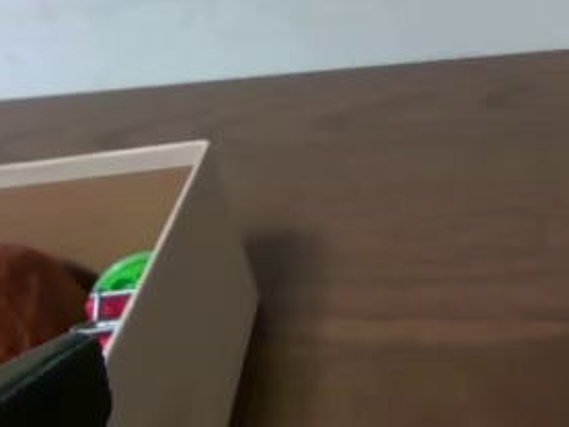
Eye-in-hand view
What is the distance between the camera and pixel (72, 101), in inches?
26.7 in from the camera.
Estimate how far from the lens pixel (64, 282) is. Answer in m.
Close to 0.316 m.
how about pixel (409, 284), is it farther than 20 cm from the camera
Yes.
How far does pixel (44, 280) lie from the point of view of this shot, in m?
Maybe 0.308 m.
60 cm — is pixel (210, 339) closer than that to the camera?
Yes.
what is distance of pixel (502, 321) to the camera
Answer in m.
Its depth is about 0.322 m.
